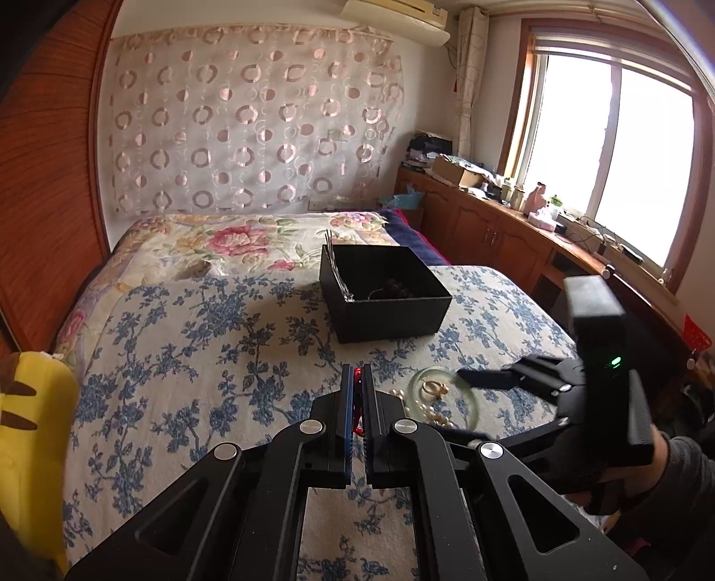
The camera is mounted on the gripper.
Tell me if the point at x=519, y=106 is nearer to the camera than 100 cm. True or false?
false
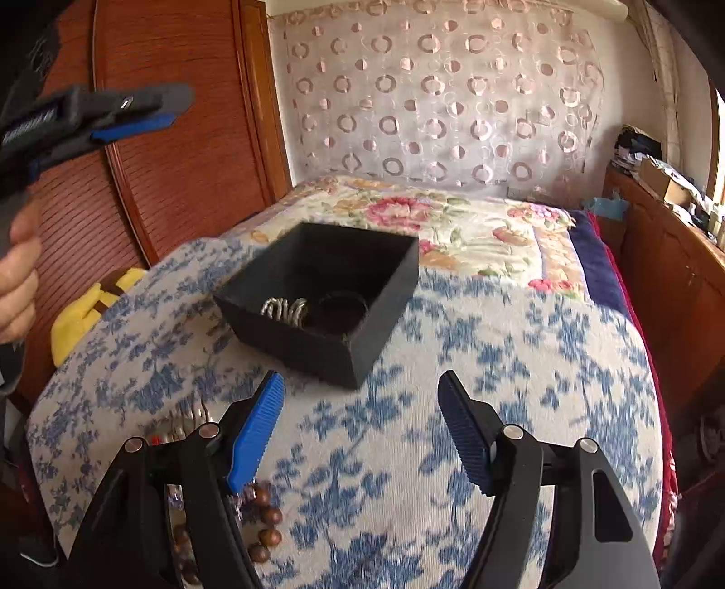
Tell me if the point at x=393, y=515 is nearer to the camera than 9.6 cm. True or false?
false
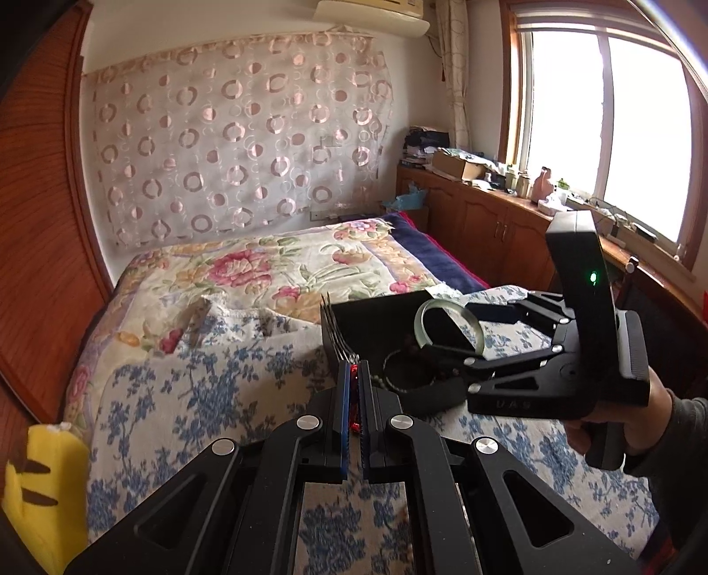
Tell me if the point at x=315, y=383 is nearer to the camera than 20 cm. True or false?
false
